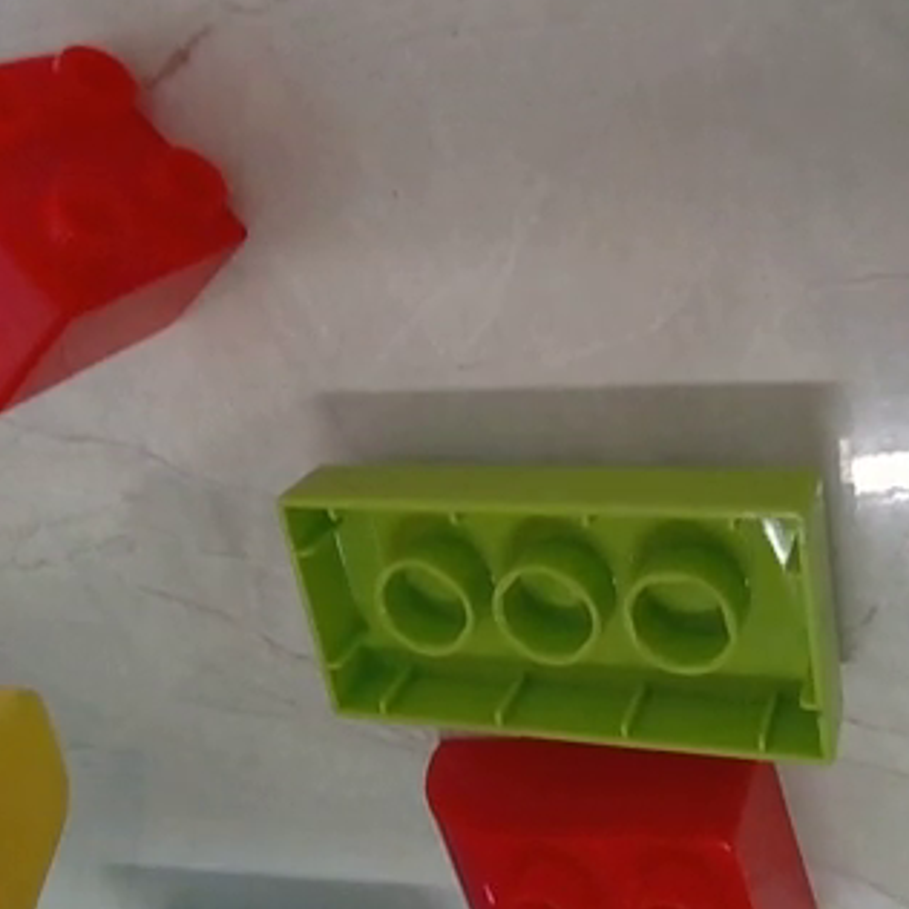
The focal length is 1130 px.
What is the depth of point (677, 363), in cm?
12.7
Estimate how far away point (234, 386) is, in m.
0.149
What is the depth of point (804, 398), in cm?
12.4
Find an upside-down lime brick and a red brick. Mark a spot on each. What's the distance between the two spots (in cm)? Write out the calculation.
Upside-down lime brick: pixel (571, 608), depth ≈ 13.5 cm
Red brick: pixel (622, 873), depth ≈ 13.0 cm
Gap across the image ≈ 3.0 cm
Depth gap = 13.5 - 13.0 = 0.5 cm
Distance = √(gap across the image² + depth gap²) = √(3.0² + 0.5²) = 3.0 cm
